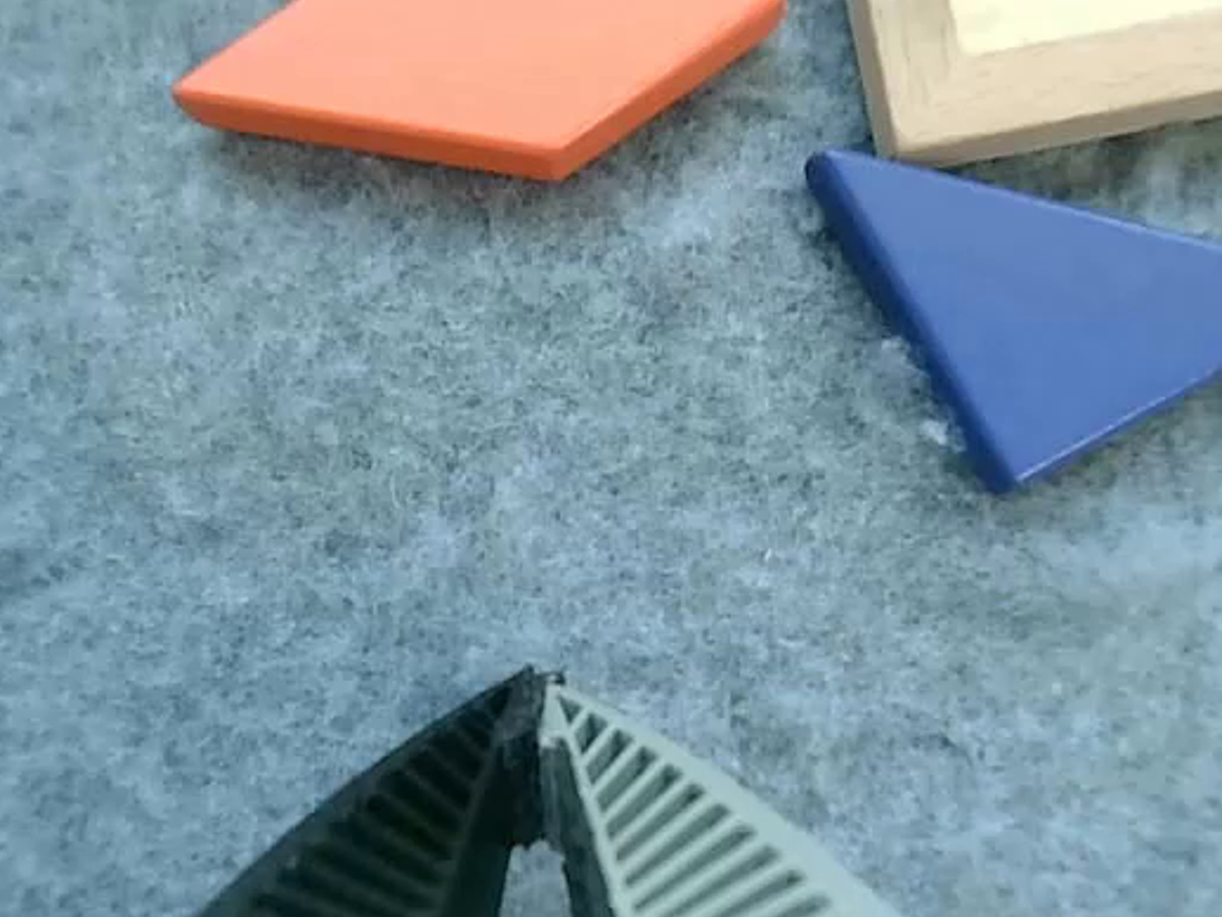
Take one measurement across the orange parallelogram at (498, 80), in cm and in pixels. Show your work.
True size ≈ 6.3 cm
Endpoints: (180, 80), (705, 80)
Size in the image = 705 - 180 = 525 px
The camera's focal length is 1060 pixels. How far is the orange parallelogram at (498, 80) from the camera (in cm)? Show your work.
Distance = focal length · true size / size in the image = 1060 · 6.3 / 525 = 12.7 cm
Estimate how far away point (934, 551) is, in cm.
12.8
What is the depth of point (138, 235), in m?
0.138
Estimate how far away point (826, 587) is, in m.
0.128
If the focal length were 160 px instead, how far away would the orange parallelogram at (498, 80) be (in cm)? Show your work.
Distance = focal length · true size / size in the image = 160 · 6.3 / 525 = 1.9 cm
